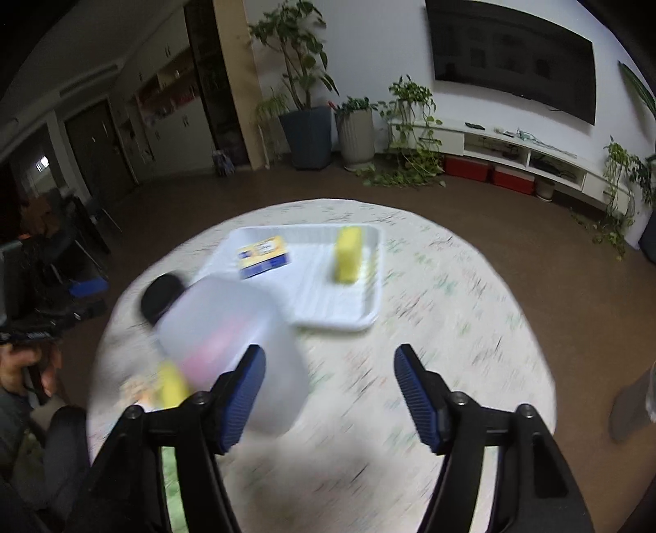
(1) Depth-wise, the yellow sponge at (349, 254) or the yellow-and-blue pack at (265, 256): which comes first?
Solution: Should be the yellow sponge.
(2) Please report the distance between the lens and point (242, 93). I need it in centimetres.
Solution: That's 178.0 centimetres.
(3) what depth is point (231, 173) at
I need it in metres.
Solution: About 2.368 metres.
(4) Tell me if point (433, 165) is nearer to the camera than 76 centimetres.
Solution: No.
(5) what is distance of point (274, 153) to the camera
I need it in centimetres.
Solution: Its depth is about 226.5 centimetres.
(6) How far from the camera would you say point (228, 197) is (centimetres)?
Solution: 189.5 centimetres from the camera.
